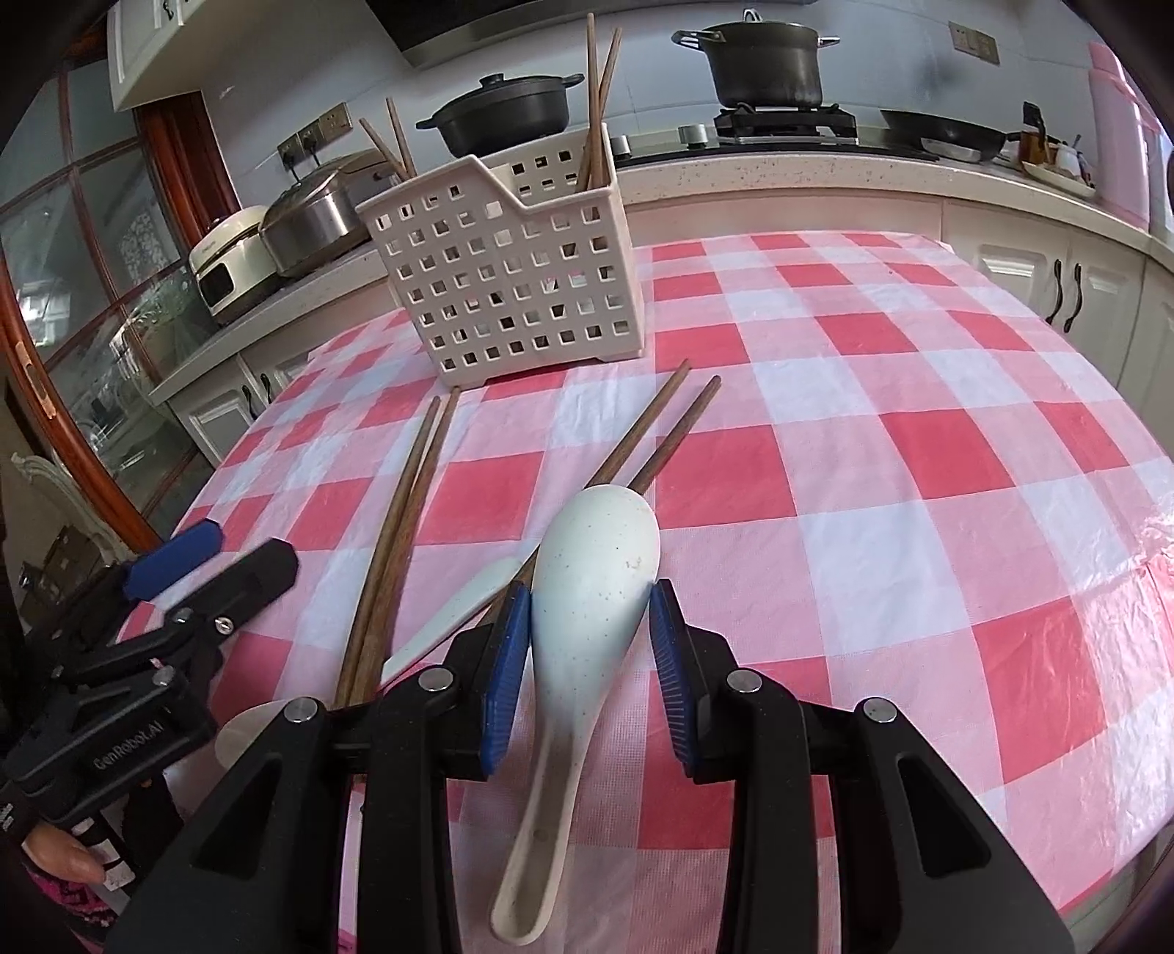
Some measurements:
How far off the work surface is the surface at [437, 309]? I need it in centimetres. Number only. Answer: 6.3
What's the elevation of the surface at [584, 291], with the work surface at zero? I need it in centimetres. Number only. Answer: 5.1
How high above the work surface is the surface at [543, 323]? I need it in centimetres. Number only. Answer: 3.6
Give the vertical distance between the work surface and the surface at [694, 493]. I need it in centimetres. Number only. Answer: 0.0
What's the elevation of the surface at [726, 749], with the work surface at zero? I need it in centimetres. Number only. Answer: 5.4
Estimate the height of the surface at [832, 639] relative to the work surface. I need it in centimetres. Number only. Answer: 0.0
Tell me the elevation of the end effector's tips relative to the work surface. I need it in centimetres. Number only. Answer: 2.1
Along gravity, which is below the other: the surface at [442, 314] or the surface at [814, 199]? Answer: surface at [814, 199]
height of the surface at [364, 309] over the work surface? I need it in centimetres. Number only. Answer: 2.0
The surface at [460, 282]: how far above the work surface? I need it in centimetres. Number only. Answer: 7.5
